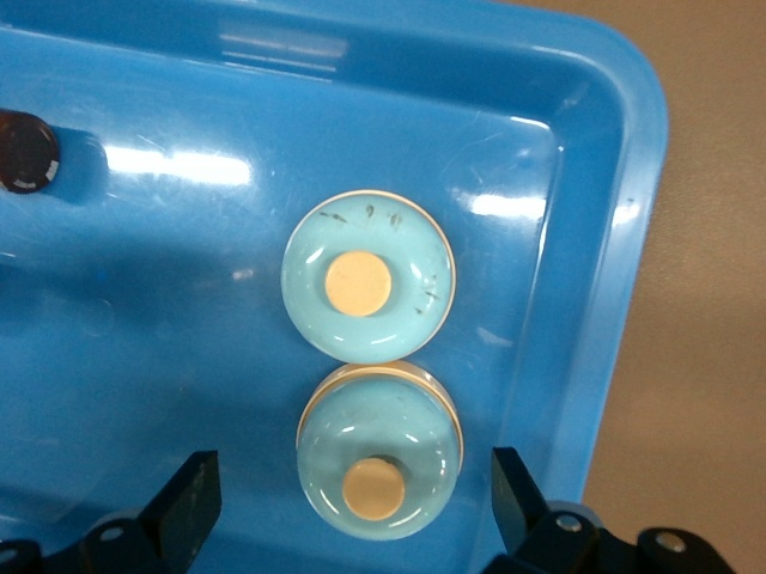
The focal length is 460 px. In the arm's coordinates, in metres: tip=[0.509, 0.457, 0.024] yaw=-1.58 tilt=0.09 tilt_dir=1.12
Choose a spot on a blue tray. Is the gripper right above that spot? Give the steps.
Blue tray: pixel (208, 118)
Where the gripper would land: (355, 457)
Offset right in the picture ≈ -0.057 m
Offset up in the picture ≈ 0.125 m
Picture right, in the arm's axes = (cos(yaw), sin(yaw)) = (cos(-1.58), sin(-1.58)) = (-0.009, -1.000)
Picture up, in the arm's axes = (-sin(yaw), cos(yaw)) = (1.000, -0.009)
Move = offset right · picture right + offset up · picture up = -0.057 · (-0.009, -1.000) + 0.125 · (1.000, -0.009) = (0.126, 0.056) m
Target = tip + move = (0.509, 0.457) + (0.126, 0.056) = (0.635, 0.513) m
Distance to move = √(0.126² + 0.056²) = 0.138 m
Lined up (within 0.02 m)? 0.138 ≥ 0.02, so no
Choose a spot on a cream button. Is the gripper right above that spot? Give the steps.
Cream button: pixel (357, 280)
Where the gripper would land: (355, 457)
Offset right in the picture ≈ 0.005 m
Offset up in the picture ≈ 0.064 m
Picture right, in the arm's axes = (cos(yaw), sin(yaw)) = (cos(-1.58), sin(-1.58)) = (-0.009, -1.000)
Picture up, in the arm's axes = (-sin(yaw), cos(yaw)) = (1.000, -0.009)
Move = offset right · picture right + offset up · picture up = 0.005 · (-0.009, -1.000) + 0.064 · (1.000, -0.009) = (0.064, -0.006) m
Target = tip + move = (0.509, 0.457) + (0.064, -0.006) = (0.573, 0.451) m
Distance to move = √(0.064² + (-0.006)²) = 0.064 m
Lined up (within 0.02 m)? 0.064 ≥ 0.02, so no
